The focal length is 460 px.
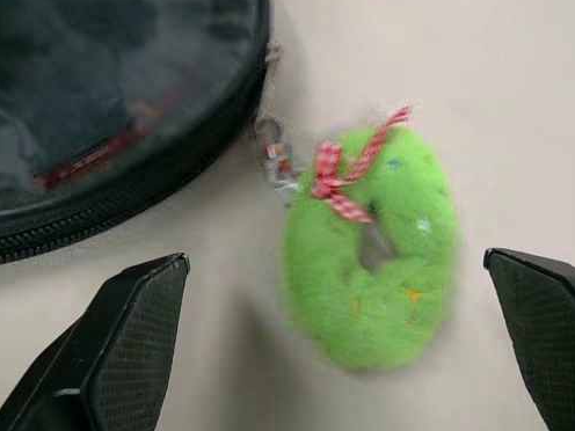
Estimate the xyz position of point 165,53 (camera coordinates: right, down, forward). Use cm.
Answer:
(-4.0, -5.3, 15.0)

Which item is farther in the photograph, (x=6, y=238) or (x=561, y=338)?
(x=6, y=238)

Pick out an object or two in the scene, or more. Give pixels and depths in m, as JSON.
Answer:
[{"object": "green plush charm", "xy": [372, 262], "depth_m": 0.143}]

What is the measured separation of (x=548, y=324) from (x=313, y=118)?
0.398 ft

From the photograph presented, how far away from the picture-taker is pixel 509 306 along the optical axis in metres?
0.093

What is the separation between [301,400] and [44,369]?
8.3 centimetres

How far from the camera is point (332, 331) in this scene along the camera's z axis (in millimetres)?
129

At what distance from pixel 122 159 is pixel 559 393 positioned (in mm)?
115

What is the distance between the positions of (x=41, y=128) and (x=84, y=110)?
0.013 meters

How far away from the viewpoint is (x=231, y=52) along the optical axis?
154 mm

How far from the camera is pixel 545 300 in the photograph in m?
0.079

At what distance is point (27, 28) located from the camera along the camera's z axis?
141mm

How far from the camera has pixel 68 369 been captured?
2.36 inches

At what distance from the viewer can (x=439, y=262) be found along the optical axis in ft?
0.476

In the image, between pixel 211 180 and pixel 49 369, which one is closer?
pixel 49 369

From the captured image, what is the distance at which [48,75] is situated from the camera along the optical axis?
0.448ft

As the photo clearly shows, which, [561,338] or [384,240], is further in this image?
[384,240]

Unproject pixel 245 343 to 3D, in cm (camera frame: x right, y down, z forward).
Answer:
(-1.2, 3.7, 13.1)
